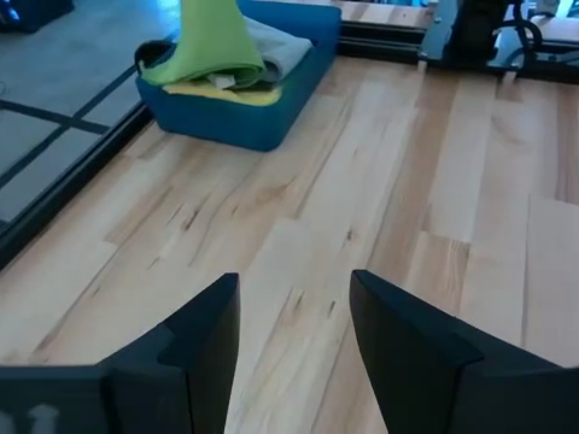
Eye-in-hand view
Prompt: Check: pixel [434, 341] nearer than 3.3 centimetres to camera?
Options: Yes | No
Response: No

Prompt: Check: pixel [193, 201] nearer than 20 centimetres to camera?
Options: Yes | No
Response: No

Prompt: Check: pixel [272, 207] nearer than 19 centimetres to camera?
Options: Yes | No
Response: No

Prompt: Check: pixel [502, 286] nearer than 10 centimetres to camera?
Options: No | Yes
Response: No

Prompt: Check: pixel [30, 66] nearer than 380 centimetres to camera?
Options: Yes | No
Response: Yes

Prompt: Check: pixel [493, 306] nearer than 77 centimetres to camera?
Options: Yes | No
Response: Yes

